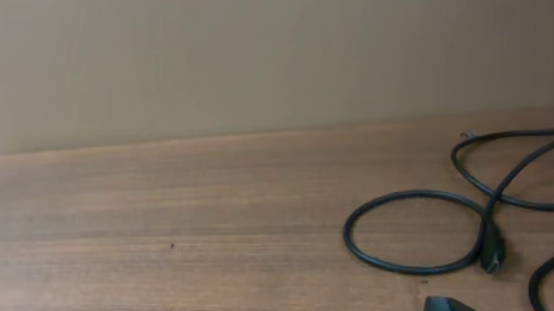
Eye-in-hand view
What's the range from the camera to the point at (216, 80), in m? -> roughly 0.608 meters
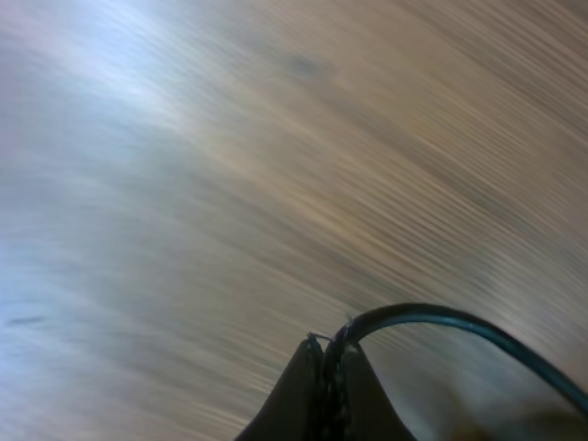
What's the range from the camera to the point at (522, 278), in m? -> roughly 0.173 meters
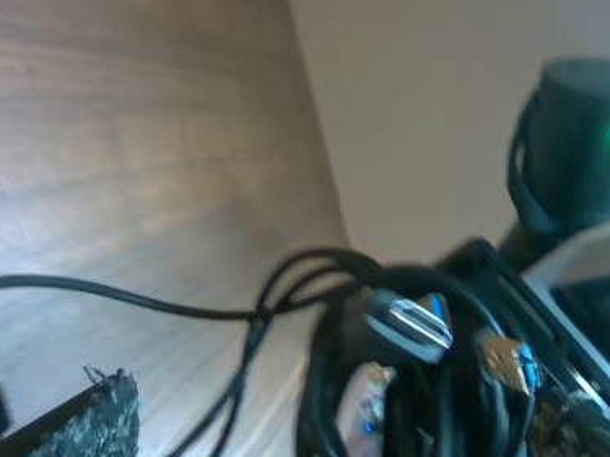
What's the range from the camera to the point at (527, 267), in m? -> roughly 0.206 meters
